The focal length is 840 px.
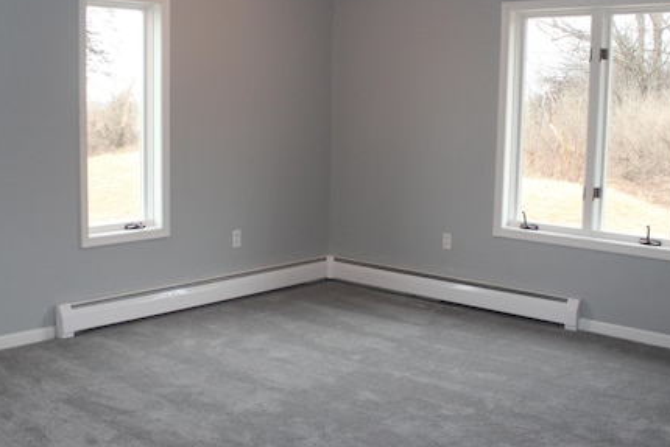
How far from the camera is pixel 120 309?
4.98 meters

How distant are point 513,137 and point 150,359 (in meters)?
2.73

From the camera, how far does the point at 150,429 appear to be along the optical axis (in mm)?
3545

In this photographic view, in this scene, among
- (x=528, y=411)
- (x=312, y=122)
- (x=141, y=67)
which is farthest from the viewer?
(x=312, y=122)

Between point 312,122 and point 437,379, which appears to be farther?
point 312,122

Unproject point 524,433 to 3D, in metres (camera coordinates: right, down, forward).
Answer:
(0.80, 0.89, 3.65)

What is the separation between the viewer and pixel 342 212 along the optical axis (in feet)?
21.1

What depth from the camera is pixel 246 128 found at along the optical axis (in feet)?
19.0

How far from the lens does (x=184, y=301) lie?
5357mm

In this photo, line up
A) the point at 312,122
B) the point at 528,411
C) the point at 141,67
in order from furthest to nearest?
the point at 312,122, the point at 141,67, the point at 528,411

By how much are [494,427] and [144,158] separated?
2758 mm

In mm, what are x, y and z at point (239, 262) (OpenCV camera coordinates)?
(-669, 271, 5867)

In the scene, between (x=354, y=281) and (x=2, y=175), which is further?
(x=354, y=281)

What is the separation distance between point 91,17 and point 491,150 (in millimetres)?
2670

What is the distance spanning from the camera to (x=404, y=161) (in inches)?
237

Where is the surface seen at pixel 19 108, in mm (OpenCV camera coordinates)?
(-1717, -626, 4483)

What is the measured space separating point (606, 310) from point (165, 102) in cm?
296

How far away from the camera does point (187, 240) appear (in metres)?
5.49

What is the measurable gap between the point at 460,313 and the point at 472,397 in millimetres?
1495

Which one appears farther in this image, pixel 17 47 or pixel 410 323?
pixel 410 323

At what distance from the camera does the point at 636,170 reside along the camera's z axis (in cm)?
508

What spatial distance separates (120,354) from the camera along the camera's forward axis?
14.7 ft

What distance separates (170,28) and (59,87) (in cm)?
87
